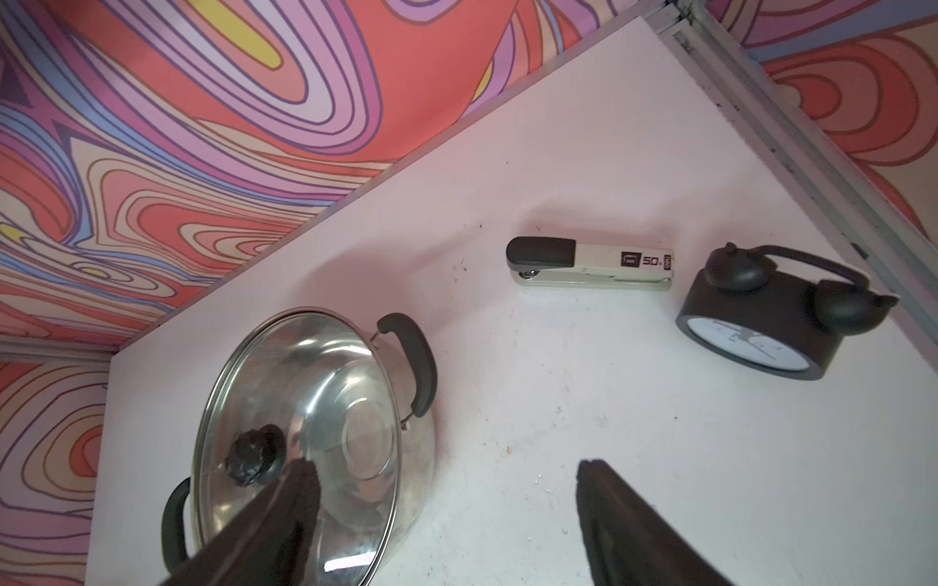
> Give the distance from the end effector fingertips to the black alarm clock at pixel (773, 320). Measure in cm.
23.8 centimetres
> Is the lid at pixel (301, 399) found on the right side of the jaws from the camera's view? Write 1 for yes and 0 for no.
0
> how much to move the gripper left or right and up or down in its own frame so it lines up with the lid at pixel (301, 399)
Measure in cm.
20.2 centimetres to the left, 22.3 centimetres down
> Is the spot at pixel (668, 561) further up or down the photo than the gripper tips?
down
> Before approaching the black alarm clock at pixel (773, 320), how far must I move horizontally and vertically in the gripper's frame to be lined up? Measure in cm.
20.4 centimetres to the right, 2.1 centimetres down
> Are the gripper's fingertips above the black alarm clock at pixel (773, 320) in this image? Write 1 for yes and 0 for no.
0
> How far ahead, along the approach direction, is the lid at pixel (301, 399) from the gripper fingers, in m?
0.264 metres
